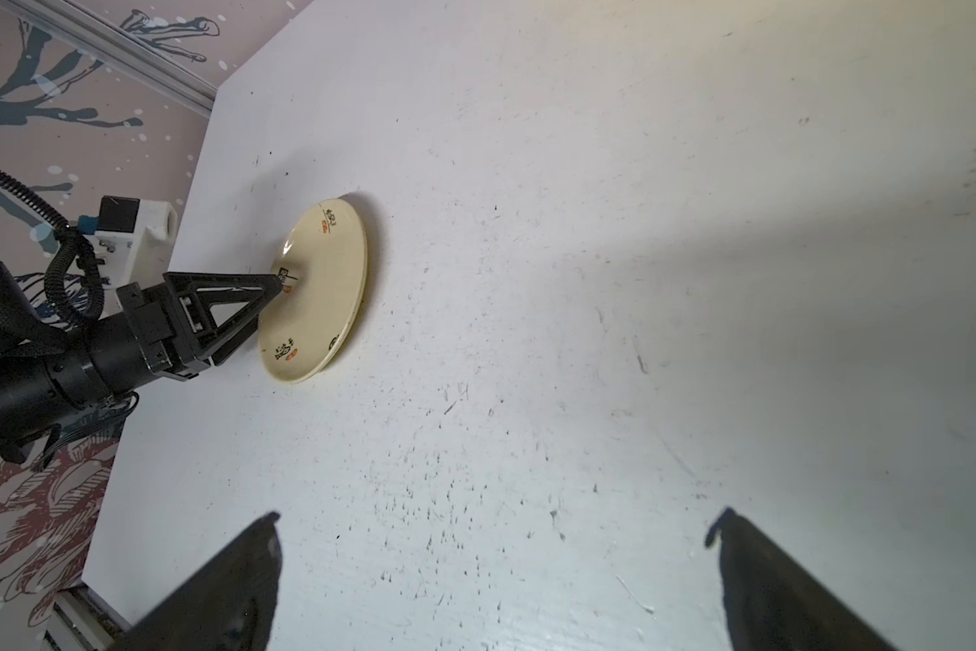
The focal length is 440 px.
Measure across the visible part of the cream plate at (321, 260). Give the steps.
True span ≈ 15.4 cm
Opposite edges: (293, 382), (336, 199)
Apparent span = √((336 - 293)² + (382 - 199)²) = 188 px
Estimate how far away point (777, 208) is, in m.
0.193
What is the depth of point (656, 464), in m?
0.195
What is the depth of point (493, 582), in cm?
22.6
